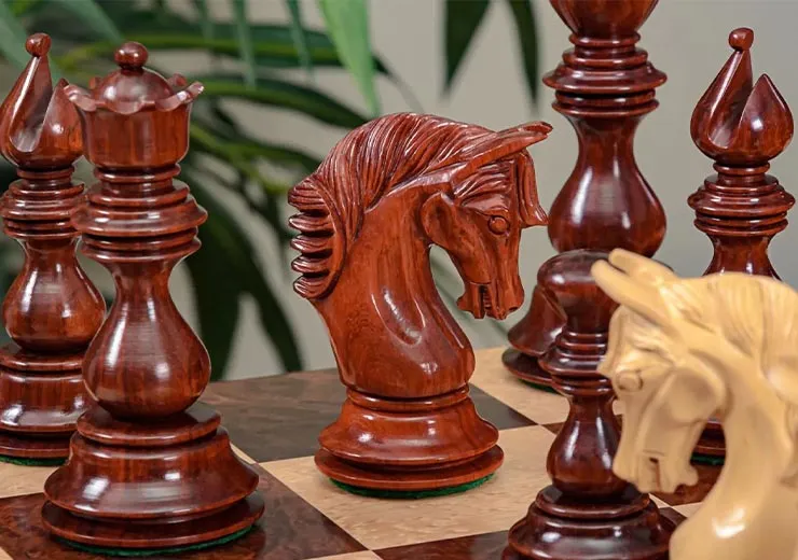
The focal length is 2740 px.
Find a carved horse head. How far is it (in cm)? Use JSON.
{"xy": [434, 197], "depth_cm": 57.4}
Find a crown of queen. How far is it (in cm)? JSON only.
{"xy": [135, 114], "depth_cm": 54.9}
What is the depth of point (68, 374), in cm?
62.4
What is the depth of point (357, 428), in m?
0.60
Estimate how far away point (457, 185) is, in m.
0.57
